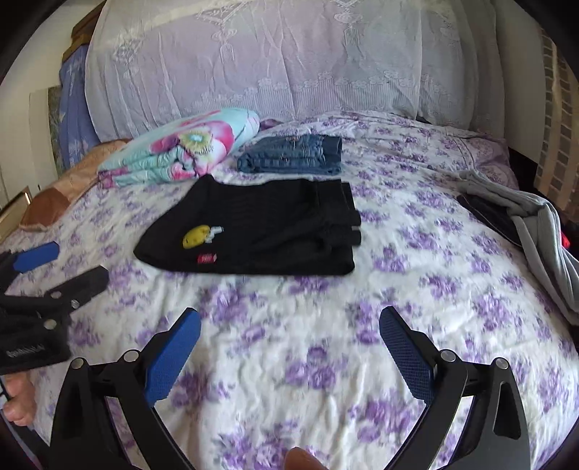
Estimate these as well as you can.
[request] which of the surface at (121, 145) and the surface at (128, 187) does the camera see from farther away
[reply] surface at (121, 145)
[request] Would you say the surface at (253, 251) sits under 10 cm away from the camera? True or false?
[reply] False.
[request] Does the surface at (278, 170) appear deeper in the image than the surface at (286, 225)? True or false?
[reply] True.
[request] the surface at (352, 222) further from lens than the surface at (260, 407)
True or false?
[reply] True.
[request] how far the surface at (121, 145) from the surface at (352, 222)
(Unit: centimeters) Digits only.
[reply] 95.9
